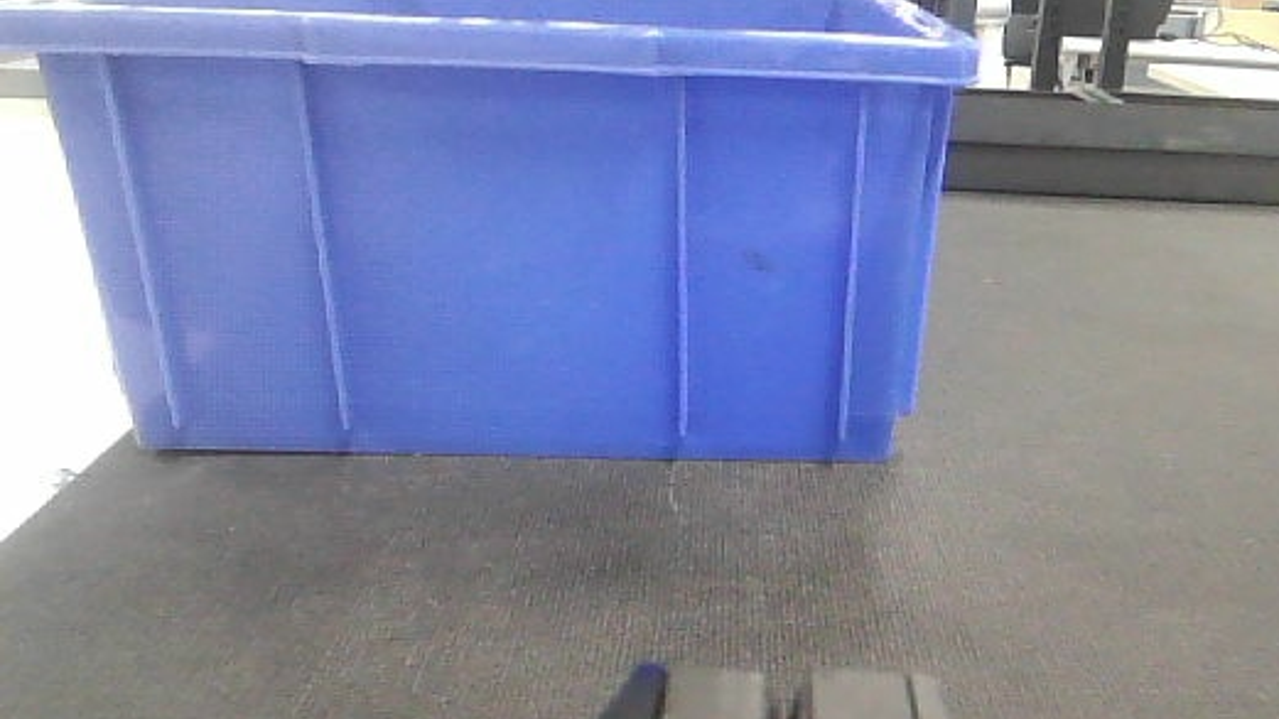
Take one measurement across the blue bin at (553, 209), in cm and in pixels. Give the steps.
Actual size ≈ 32.3 cm
Edge pixels: (78, 201), (935, 217)
Apparent size = √((935 − 78)² + (217 − 201)²) = 857 px
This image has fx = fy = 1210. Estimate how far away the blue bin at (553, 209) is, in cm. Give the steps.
Distance from the camera = focal length × actual size / apparent size = 1210 × 32.3 / 857 = 45.6 cm
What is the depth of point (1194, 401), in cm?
61.4
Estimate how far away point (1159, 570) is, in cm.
44.6
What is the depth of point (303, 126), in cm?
43.7
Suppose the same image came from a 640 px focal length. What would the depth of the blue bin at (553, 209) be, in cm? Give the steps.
Distance from the camera = focal length × actual size / apparent size = 640 × 32.3 / 857 = 24.1 cm
